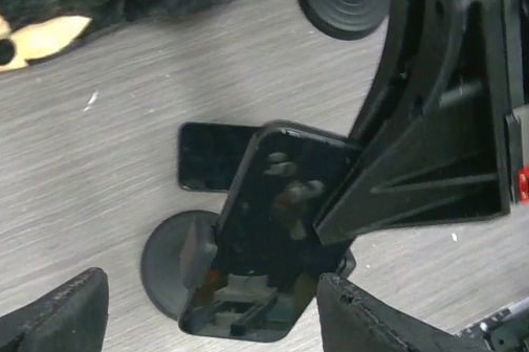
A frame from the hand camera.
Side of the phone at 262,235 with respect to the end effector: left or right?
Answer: right
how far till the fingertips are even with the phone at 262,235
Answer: It's 0.056 meters.
